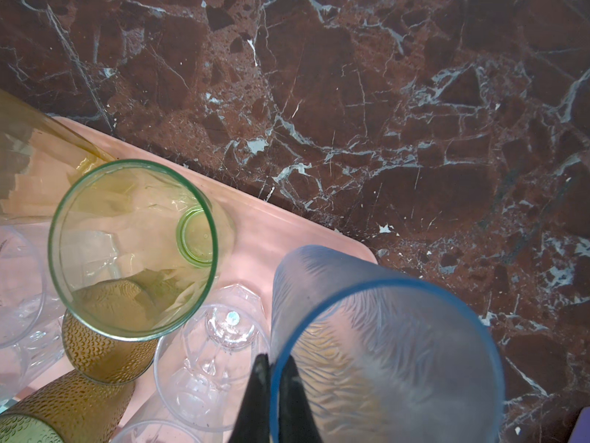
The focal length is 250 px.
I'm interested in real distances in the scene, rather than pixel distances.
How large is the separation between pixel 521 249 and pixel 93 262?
0.382m

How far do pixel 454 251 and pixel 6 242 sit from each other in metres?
0.469

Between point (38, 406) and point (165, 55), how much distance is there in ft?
0.999

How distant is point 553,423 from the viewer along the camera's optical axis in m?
0.290

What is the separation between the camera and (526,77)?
11.20 inches

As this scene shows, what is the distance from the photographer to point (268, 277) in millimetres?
259

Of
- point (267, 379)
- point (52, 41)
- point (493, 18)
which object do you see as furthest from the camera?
point (493, 18)

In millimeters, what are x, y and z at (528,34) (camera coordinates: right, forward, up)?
(237, 284, 180)

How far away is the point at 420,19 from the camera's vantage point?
0.275 metres

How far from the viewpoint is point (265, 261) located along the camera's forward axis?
0.259 meters

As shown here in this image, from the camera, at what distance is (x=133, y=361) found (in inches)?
7.03

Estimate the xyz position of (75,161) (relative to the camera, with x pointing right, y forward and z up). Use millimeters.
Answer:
(-158, 165, 40)

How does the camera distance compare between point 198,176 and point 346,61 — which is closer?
point 198,176

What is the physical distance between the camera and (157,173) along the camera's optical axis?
0.398 feet

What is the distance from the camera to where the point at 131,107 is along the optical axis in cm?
24.9

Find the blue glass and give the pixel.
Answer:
(367, 307)

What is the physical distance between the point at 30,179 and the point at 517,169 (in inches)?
16.24

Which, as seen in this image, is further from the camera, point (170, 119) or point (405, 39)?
point (405, 39)
